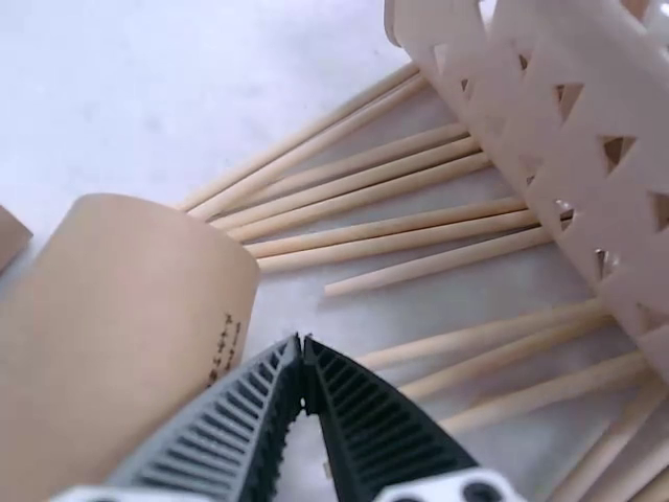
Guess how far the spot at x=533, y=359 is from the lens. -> Around 15.4 centimeters.
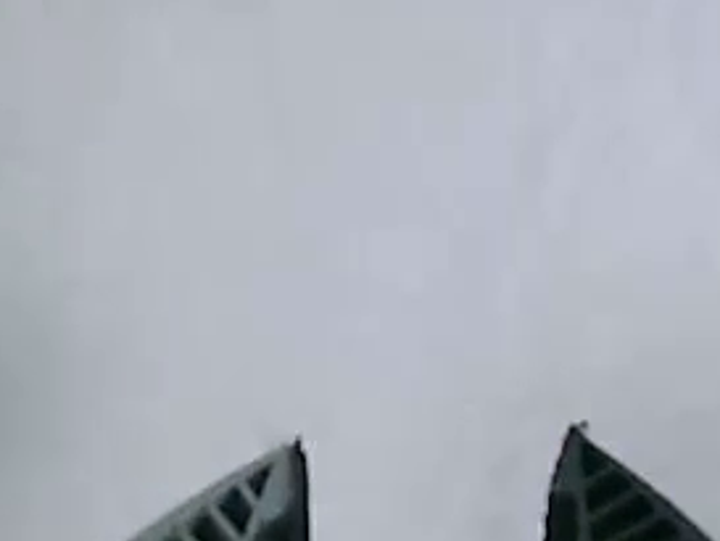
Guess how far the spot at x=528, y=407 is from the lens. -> Around 21.7 centimeters.
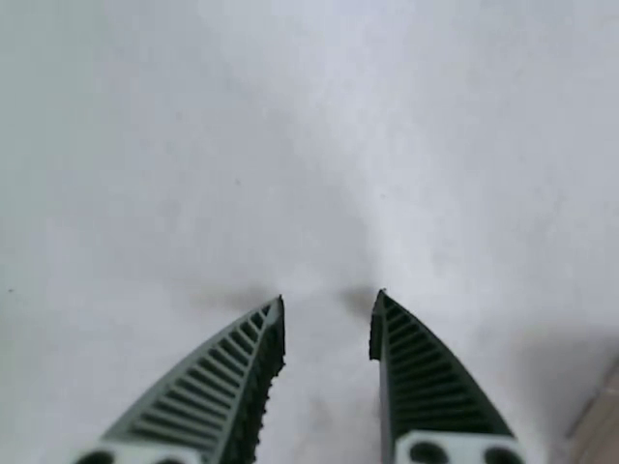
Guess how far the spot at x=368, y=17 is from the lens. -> Around 12.5 centimeters.
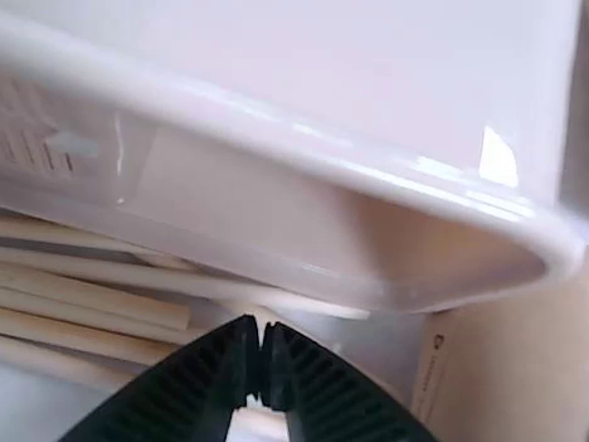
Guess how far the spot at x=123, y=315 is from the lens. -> Around 13.9 centimeters.
